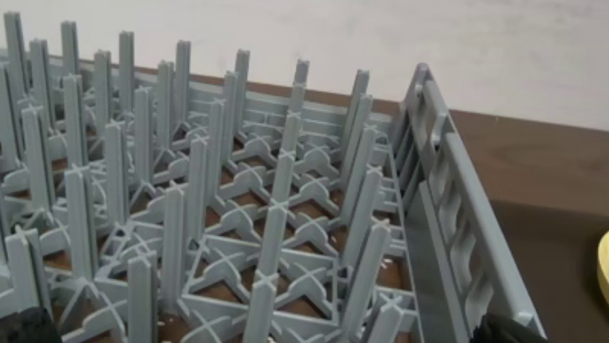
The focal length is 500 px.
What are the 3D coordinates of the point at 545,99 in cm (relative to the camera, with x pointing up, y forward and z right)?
(9.1, 64.5, 30.2)

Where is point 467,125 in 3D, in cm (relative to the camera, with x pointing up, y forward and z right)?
(5.5, 60.6, 19.3)

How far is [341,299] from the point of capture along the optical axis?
1.028 feet

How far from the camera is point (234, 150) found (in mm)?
461

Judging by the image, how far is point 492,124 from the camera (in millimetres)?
618

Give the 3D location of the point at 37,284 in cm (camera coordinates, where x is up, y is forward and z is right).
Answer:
(-5.2, 21.9, -12.3)

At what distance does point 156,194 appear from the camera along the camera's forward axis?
37.3 centimetres

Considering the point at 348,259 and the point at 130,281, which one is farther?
the point at 348,259

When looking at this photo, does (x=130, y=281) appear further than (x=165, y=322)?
No

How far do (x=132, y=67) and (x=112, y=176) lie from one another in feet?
0.62

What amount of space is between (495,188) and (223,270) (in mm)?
298

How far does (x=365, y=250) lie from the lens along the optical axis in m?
0.26

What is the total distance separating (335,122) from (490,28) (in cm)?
23.9

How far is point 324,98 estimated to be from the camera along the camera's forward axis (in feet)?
1.99

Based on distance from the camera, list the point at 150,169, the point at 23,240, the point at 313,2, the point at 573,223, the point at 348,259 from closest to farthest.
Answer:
the point at 23,240 → the point at 348,259 → the point at 150,169 → the point at 573,223 → the point at 313,2

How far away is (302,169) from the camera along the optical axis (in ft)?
1.44

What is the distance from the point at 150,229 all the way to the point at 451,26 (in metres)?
0.43

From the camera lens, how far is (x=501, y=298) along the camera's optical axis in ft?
0.73

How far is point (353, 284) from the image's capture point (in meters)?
0.28

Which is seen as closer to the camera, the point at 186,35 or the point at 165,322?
the point at 165,322

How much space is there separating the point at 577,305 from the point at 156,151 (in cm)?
33.9

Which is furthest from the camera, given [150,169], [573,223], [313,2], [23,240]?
[313,2]

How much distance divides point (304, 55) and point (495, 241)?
1.332 ft
